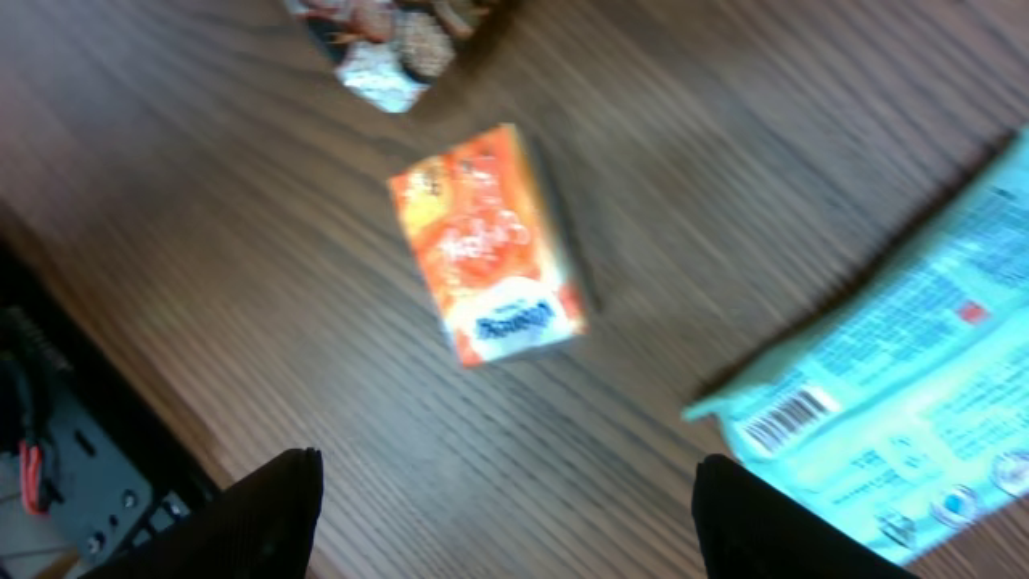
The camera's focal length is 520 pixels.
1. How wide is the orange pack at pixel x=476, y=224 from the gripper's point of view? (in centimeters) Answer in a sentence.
The real width of the orange pack at pixel x=476, y=224 is roughly 4.9 cm.
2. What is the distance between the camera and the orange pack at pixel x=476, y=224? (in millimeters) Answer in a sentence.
The distance from the camera to the orange pack at pixel x=476, y=224 is 178 mm.
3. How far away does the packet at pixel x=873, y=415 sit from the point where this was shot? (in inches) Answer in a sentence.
In camera coordinates, the packet at pixel x=873, y=415 has a depth of 6.2 in.
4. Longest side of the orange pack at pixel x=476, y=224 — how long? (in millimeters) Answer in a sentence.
The maximum extent of the orange pack at pixel x=476, y=224 is roughly 73 mm.
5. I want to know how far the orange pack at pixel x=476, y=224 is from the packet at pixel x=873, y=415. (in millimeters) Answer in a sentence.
A straight line from the orange pack at pixel x=476, y=224 to the packet at pixel x=873, y=415 would be 138 mm long.
